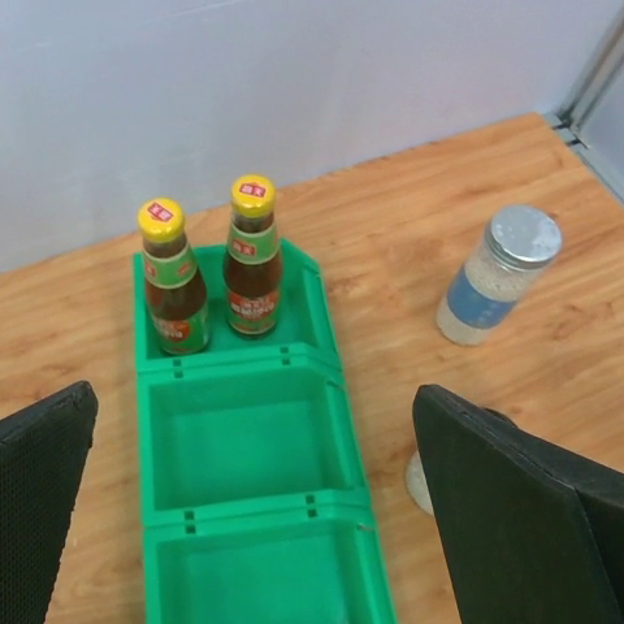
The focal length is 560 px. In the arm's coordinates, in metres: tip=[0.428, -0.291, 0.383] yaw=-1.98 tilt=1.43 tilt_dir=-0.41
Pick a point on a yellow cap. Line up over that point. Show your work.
Yellow cap: at (254, 189)
Where the gripper would land: (251, 574)
Gap right in the image ≈ -0.004 m
Gap up in the image ≈ 0.230 m
Image right, in the arm's axes = (cos(yaw), sin(yaw)) = (cos(-1.98), sin(-1.98)) = (-0.398, -0.917)
Image up, in the arm's axes = (-sin(yaw), cos(yaw)) = (0.917, -0.398)
Move = gap right × image right + gap up × image up = -0.004 × (-0.398, -0.917) + 0.230 × (0.917, -0.398) = (0.213, -0.088) m
New position = tip + move = (0.428, -0.291) + (0.213, -0.088) = (0.641, -0.379) m
Length of the move = √(0.213² + (-0.088)²) = 0.230 m
Already lined up (within 0.02 m)? 0.230 ≥ 0.02, so no
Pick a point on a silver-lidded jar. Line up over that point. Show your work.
Silver-lidded jar: at (518, 250)
Where the gripper would land: (251, 574)
Gap right in the image ≈ 0.204 m
Gap up in the image ≈ 0.217 m
Image right, in the arm's axes = (cos(yaw), sin(yaw)) = (cos(-1.98), sin(-1.98)) = (-0.398, -0.917)
Image up, in the arm's axes = (-sin(yaw), cos(yaw)) = (0.917, -0.398)
Move = gap right × image right + gap up × image up = 0.204 × (-0.398, -0.917) + 0.217 × (0.917, -0.398) = (0.118, -0.273) m
New position = tip + move = (0.428, -0.291) + (0.118, -0.273) = (0.546, -0.564) m
Length of the move = √(0.118² + (-0.273)²) = 0.297 m
Already lined up (within 0.02 m)? 0.297 ≥ 0.02, so no
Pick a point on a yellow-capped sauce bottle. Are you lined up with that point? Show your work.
Yellow-capped sauce bottle: at (173, 282)
Where the gripper would land: (251, 574)
Gap right in the image ≈ -0.064 m
Gap up in the image ≈ 0.188 m
Image right, in the arm's axes = (cos(yaw), sin(yaw)) = (cos(-1.98), sin(-1.98)) = (-0.398, -0.917)
Image up, in the arm's axes = (-sin(yaw), cos(yaw)) = (0.917, -0.398)
Move = gap right × image right + gap up × image up = -0.064 × (-0.398, -0.917) + 0.188 × (0.917, -0.398) = (0.198, -0.016) m
New position = tip + move = (0.428, -0.291) + (0.198, -0.016) = (0.626, -0.307) m
Length of the move = √(0.198² + (-0.016)²) = 0.199 m
Lined up (within 0.02 m)? 0.199 ≥ 0.02, so no
